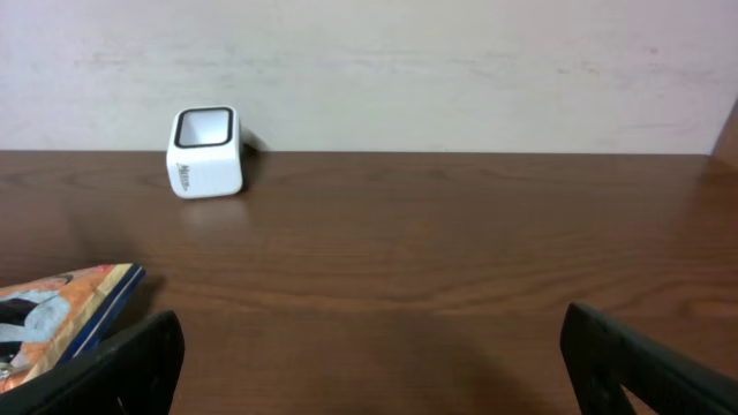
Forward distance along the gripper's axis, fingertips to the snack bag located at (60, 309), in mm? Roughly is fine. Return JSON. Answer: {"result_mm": 125}
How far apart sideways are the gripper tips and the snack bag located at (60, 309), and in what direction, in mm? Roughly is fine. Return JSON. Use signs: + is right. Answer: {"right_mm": -207}
